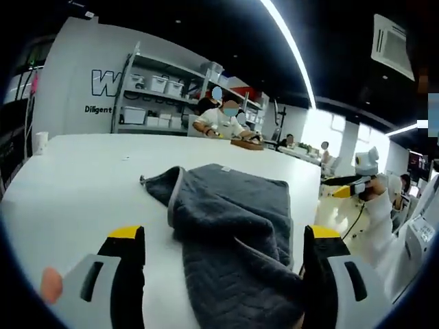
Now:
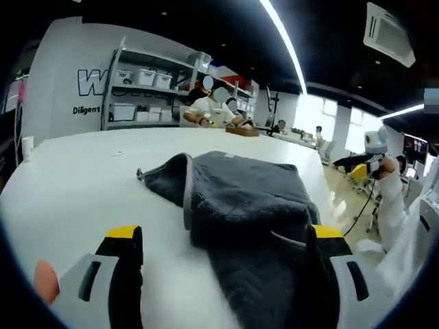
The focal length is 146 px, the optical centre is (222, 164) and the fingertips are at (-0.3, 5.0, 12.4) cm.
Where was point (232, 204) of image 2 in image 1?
[206, 212]
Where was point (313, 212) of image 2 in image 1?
[287, 227]
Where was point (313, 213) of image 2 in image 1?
[286, 228]
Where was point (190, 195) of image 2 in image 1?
[173, 200]
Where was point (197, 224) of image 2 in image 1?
[180, 224]
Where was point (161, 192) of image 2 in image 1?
[158, 197]
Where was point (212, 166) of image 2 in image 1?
[207, 179]
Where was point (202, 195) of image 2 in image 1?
[183, 201]
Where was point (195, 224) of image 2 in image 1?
[179, 224]
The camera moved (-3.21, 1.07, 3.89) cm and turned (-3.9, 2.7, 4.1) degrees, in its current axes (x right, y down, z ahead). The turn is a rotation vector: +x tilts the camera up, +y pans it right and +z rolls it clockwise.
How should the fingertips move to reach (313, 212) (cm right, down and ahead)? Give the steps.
Same point in image 1: (287, 227)
Lens distortion: too large to triangulate
Depth by eye ≈ 21.7 cm
Right of the camera ≈ 16.7 cm
Down from the camera ≈ 8.8 cm
Offset = (right, down, depth) - fingertips = (16.7, 8.8, 21.7) - (-0.3, 5.0, 12.4) = (17.0, 3.8, 9.3) cm
Would the fingertips close on that exact spot? no
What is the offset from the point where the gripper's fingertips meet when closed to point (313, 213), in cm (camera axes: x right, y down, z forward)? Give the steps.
Same point in image 1: (286, 228)
Lens distortion: too large to triangulate
Depth by eye ≈ 21.4 cm
Right of the camera ≈ 16.5 cm
Down from the camera ≈ 8.9 cm
Offset = (right, down, depth) - fingertips = (16.5, 8.9, 21.4) - (-0.3, 5.0, 12.4) = (16.8, 3.9, 9.0) cm
Would the fingertips close on that exact spot? no
